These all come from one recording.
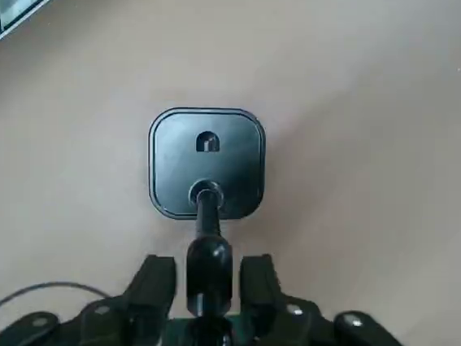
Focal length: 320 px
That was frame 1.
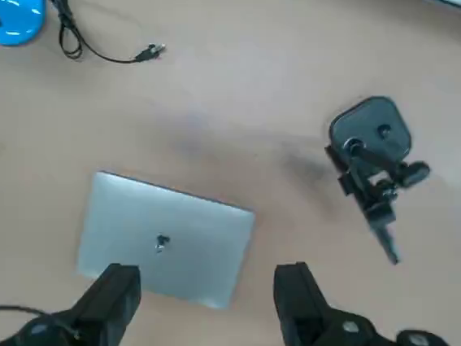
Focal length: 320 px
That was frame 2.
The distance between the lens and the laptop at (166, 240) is 59.3 cm.
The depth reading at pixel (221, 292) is 61.7 cm.
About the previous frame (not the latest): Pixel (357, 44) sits 35.9 cm from the camera.
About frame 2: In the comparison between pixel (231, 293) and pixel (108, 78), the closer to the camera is pixel (108, 78).
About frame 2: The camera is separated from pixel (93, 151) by 56.6 cm.
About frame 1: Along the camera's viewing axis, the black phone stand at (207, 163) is 33.9 cm out.
